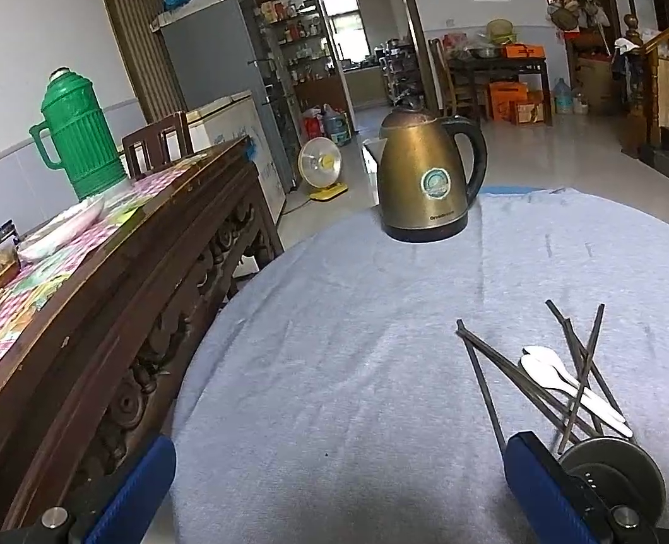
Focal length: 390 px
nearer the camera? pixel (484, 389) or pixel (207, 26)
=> pixel (484, 389)
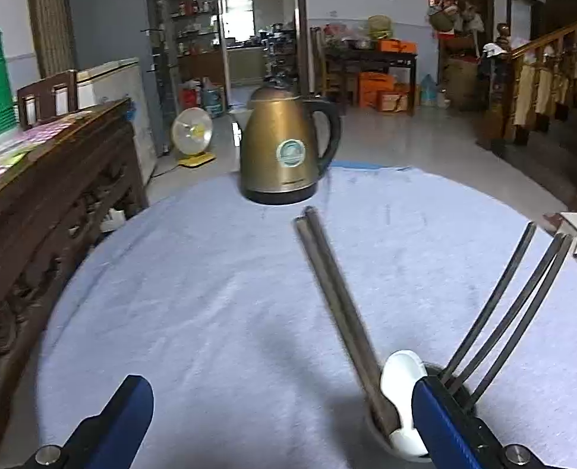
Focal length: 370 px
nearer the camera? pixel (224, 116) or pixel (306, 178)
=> pixel (306, 178)
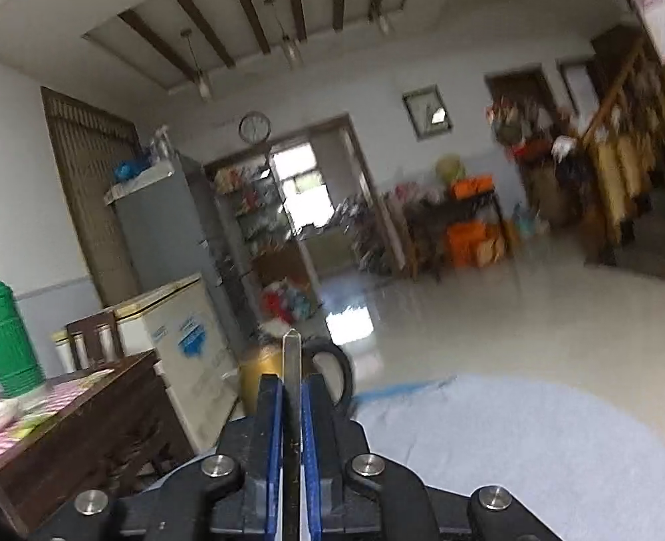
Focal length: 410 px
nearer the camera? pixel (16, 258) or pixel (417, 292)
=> pixel (16, 258)
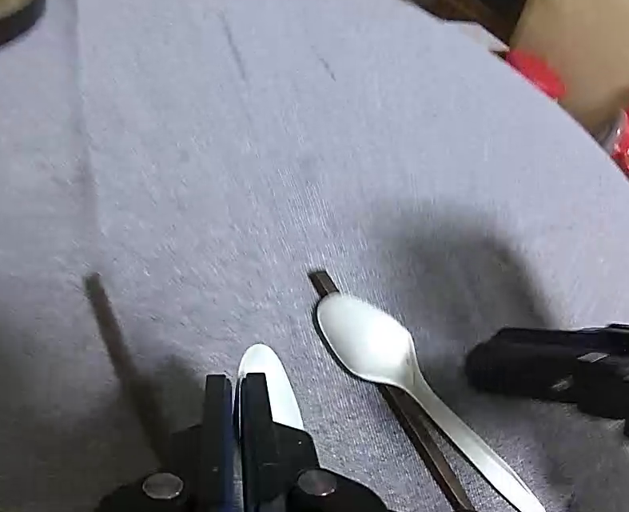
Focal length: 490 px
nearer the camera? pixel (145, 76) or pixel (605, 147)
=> pixel (145, 76)
